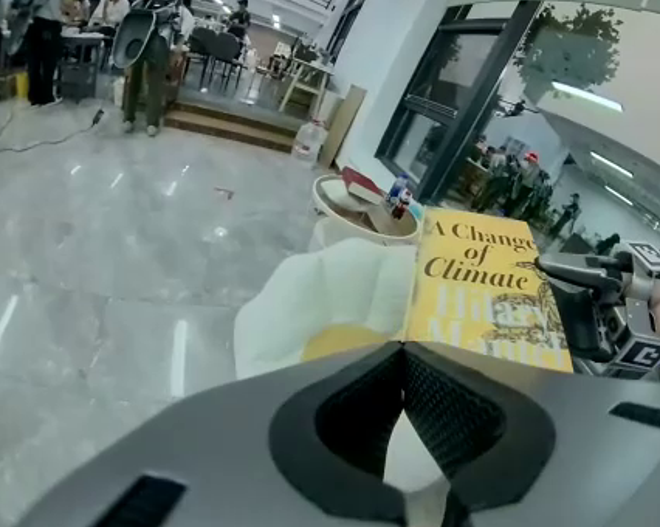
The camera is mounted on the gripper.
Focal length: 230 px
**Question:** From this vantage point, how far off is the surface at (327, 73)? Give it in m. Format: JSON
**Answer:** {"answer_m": 2.12}

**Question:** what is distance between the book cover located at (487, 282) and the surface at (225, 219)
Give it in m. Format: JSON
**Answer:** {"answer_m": 1.40}

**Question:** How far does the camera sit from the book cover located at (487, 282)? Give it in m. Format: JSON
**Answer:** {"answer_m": 0.20}

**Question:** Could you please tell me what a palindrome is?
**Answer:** A palindrome is a word or phrase that reads the same forwards and backwards.

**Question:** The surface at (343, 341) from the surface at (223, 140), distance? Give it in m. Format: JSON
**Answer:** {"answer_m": 2.15}

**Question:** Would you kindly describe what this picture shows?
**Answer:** A yellow book is held up near a gripper in a large room with a shiny grey floor, with a pale scalloped seat-like object, a small round table and people in the background.

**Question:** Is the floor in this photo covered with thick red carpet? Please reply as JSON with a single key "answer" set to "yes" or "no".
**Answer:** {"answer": "no"}

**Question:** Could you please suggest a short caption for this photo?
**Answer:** Robot gripper holding a yellow book

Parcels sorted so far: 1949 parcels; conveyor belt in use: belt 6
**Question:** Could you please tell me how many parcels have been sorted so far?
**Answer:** 1949 parcels

